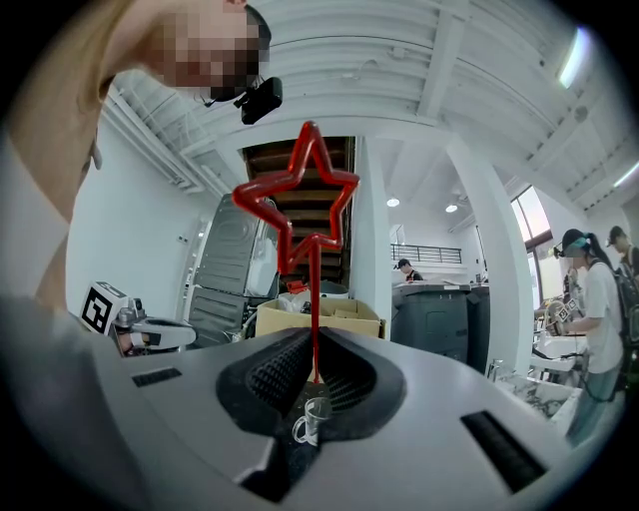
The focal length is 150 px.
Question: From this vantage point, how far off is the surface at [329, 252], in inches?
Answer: About 99.5 inches.

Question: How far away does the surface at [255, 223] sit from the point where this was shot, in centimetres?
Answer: Looks like 107.9 centimetres.

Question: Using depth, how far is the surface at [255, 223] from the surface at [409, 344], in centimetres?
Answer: Close to 136.7 centimetres.

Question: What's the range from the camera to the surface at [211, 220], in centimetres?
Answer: Roughly 259.8 centimetres.

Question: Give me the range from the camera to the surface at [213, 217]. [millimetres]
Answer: It's about 2635 millimetres away.

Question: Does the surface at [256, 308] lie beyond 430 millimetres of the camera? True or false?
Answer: true

